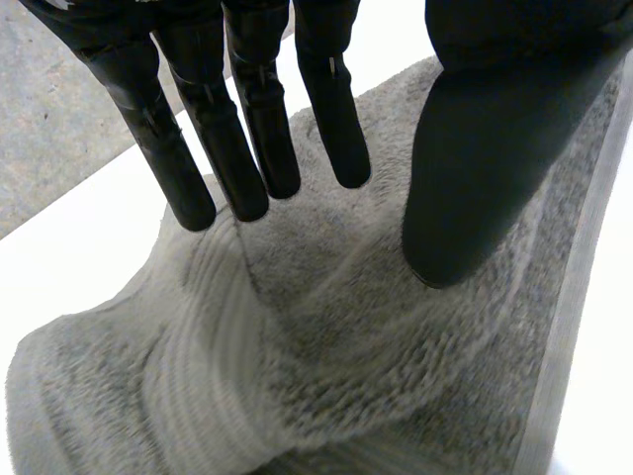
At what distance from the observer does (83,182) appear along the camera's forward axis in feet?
1.919

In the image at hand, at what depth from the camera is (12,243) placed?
1.689 feet

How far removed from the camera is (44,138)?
564 mm

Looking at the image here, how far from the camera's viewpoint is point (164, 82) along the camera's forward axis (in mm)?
623

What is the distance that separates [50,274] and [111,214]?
0.087 meters

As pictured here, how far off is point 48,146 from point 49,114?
4.7 centimetres

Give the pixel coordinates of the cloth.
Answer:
[347,346]

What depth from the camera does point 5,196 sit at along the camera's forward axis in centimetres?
56.1

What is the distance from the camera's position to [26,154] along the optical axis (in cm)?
55.9

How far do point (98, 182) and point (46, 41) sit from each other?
203 millimetres

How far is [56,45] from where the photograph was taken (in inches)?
21.20

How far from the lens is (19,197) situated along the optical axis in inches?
22.45

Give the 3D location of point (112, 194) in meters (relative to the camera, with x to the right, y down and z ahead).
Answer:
(-0.253, -0.057, 0.477)

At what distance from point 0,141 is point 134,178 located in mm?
227

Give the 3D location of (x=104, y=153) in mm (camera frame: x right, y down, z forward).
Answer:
(-339, -138, 614)
